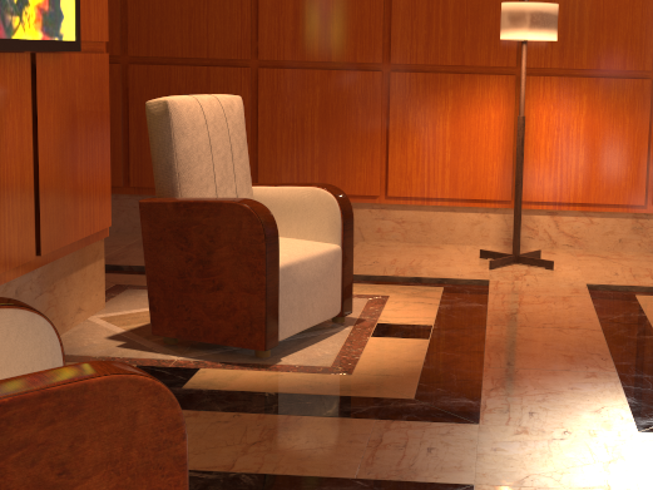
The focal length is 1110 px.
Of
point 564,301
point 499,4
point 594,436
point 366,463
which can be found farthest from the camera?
point 499,4

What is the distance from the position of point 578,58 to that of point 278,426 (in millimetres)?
3749

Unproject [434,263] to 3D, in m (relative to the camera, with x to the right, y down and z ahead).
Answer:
(0.60, 0.10, 6.17)

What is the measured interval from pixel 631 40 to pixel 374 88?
155 cm

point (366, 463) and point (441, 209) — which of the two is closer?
point (366, 463)

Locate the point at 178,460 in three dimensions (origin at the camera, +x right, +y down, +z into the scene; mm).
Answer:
(-265, 390, 2052)

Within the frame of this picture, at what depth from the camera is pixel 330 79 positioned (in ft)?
21.9

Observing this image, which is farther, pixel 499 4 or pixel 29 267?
pixel 499 4

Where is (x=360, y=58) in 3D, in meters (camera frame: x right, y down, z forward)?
(0.20, -1.12, 6.64)

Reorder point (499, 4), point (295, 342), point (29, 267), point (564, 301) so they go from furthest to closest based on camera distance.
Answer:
point (499, 4) > point (564, 301) > point (295, 342) > point (29, 267)

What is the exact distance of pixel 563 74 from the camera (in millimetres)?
6484

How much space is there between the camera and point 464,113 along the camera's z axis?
21.6 ft

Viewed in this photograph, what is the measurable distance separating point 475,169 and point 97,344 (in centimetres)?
294

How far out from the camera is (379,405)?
12.1 feet

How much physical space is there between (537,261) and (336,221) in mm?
1808

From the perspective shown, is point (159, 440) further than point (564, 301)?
No

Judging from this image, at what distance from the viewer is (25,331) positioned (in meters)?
2.51

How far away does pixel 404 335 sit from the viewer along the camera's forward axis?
15.1ft

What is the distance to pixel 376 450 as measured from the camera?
328 cm

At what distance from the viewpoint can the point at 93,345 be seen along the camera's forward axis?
4.44 meters

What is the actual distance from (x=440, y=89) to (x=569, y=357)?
2.71m

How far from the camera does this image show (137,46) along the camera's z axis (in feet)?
22.4

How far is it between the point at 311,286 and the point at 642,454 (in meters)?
1.63
